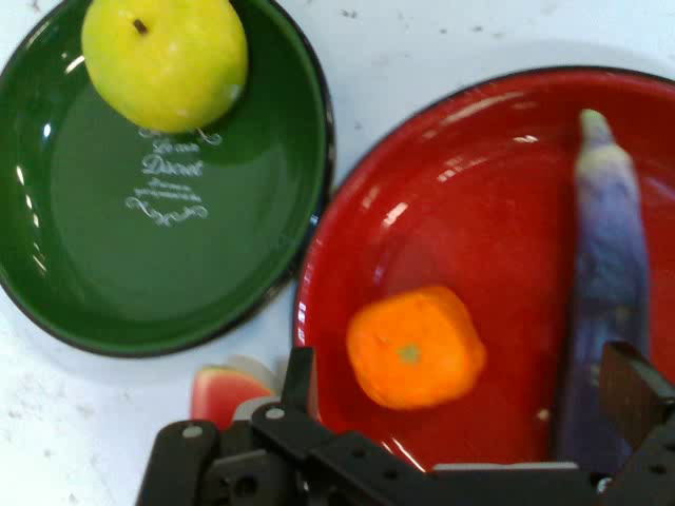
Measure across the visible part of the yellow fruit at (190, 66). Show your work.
Actual span ≈ 8.3 cm
Opposite edges: (85, 66), (248, 66)
Apparent span = 248 - 85 = 163 px
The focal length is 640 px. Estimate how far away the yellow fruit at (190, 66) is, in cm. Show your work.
Distance from the camera = focal length * actual span / apparent span = 640 * 8.3 / 163 = 32.6 cm
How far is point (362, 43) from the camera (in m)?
0.362
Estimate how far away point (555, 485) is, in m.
0.103
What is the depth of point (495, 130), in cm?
31.4
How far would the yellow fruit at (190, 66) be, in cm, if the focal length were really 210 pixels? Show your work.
Distance from the camera = focal length * actual span / apparent span = 210 * 8.3 / 163 = 10.7 cm
